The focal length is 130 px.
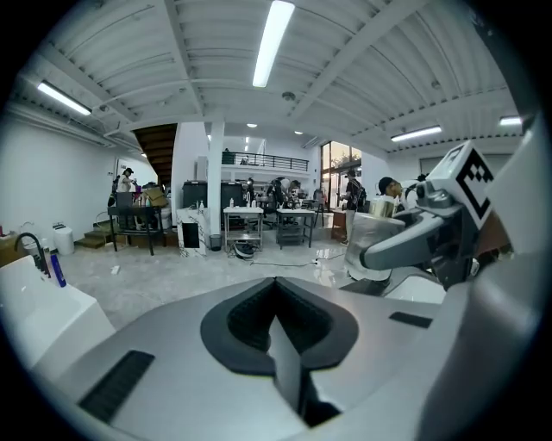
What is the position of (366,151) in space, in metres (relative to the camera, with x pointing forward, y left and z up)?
(3.399, -2.964, 2.126)

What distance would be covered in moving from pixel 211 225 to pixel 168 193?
6.304 feet

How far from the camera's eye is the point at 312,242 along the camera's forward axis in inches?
118.84

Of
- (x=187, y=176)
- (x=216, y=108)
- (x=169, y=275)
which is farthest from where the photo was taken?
(x=187, y=176)

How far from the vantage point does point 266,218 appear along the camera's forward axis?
3.23 m

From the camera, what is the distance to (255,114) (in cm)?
235.7

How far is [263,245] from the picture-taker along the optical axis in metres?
2.74

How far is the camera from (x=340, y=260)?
6.918 ft

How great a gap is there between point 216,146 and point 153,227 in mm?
2170

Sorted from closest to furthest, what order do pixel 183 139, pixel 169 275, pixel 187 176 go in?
1. pixel 169 275
2. pixel 183 139
3. pixel 187 176

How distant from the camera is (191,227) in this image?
1.93m

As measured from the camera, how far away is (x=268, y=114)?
242.1cm

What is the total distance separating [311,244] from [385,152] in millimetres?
4419

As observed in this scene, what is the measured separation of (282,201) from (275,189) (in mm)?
351

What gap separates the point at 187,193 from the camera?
2395 mm

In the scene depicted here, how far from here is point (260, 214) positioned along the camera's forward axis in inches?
94.89

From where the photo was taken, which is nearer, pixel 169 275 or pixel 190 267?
pixel 169 275

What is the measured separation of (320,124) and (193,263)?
13.140 ft

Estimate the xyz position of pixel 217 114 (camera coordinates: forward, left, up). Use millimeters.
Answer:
(2125, 1166, 2118)

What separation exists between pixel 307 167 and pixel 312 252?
6182mm

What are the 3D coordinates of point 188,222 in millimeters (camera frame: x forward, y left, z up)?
(1872, 1390, -91)

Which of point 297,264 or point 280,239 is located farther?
point 280,239

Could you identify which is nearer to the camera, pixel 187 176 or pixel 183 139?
pixel 183 139
